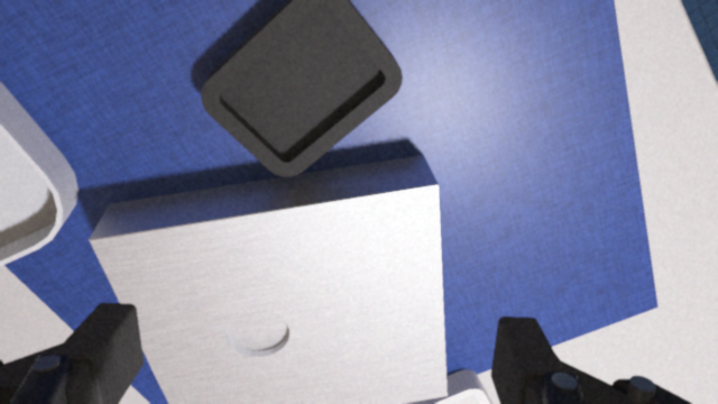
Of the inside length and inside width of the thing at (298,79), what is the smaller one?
0.050 meters

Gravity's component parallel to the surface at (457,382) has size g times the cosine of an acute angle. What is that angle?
0°

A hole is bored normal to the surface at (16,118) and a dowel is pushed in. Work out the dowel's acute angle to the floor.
0°

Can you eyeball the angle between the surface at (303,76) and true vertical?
90°

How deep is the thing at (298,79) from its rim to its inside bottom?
0.008 meters

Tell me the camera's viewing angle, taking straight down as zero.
32°

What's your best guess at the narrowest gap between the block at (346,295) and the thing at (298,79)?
0.008 meters

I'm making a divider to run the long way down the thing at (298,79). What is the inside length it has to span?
0.071 meters

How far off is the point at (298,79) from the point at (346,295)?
0.126 meters

